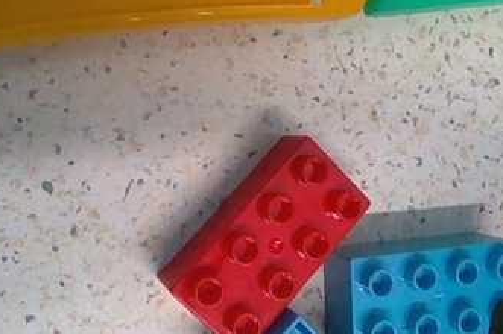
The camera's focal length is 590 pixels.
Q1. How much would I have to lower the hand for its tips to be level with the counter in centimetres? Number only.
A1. 9.6

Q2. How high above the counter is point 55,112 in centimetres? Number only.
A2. 0.0

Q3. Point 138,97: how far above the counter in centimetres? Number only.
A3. 0.0

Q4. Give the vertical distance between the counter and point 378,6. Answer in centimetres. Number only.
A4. 3.4

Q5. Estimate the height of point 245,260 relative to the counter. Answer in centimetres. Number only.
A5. 2.1

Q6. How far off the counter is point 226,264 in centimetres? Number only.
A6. 1.8

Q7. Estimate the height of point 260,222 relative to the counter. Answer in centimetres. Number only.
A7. 1.8

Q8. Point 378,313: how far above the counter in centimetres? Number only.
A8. 1.9

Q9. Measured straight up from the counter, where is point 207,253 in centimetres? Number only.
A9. 1.8

